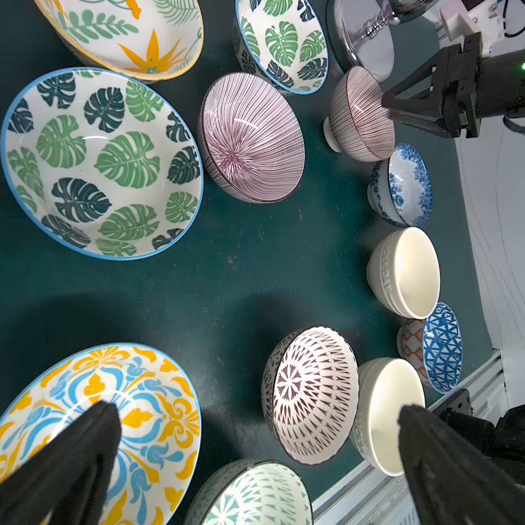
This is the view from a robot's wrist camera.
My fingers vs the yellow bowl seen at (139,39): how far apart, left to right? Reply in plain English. 0.104 m to the left, more or less.
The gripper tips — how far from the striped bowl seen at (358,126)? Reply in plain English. Around 0.345 m to the striped bowl seen at (358,126).
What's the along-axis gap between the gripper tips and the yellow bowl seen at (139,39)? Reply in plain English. About 0.246 m along the axis.
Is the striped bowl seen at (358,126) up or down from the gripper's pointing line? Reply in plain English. In the gripper's frame, pointing straight at the striped bowl seen at (358,126) requires the gripper to move up.
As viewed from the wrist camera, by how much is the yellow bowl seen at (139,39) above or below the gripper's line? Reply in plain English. Shift 0.129 m up to line up.
